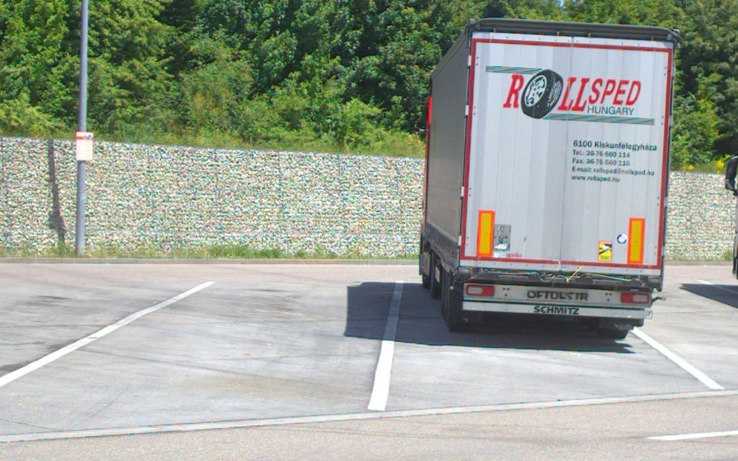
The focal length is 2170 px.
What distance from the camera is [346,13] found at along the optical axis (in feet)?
190

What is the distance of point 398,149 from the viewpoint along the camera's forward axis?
188 feet

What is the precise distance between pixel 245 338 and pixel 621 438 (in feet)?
34.6

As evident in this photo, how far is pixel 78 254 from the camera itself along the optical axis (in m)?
46.9

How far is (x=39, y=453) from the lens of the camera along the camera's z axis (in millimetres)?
15122

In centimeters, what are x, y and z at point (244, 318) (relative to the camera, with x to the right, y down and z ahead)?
(-171, 120, 2981)

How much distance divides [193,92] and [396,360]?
3054cm

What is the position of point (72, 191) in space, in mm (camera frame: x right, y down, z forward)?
(-6606, -857, 48627)

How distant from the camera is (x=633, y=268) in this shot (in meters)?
26.7

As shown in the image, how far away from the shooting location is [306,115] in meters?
56.7

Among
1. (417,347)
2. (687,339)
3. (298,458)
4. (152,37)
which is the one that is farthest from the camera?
(152,37)

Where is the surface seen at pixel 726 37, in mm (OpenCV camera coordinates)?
(11607, -6232, 70366)

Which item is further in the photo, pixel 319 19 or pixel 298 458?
pixel 319 19

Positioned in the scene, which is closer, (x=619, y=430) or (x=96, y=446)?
(x=96, y=446)

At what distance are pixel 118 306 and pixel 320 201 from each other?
22093 millimetres

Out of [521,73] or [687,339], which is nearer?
[521,73]

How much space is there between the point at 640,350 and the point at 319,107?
30.3m

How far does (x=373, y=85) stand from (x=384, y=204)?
541cm

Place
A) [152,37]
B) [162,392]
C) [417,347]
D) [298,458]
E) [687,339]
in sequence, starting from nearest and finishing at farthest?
[298,458] < [162,392] < [417,347] < [687,339] < [152,37]

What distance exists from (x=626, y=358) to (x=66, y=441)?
1164 centimetres

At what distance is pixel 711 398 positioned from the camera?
21281 mm

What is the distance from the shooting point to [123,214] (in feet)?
163

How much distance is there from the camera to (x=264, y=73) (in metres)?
55.9
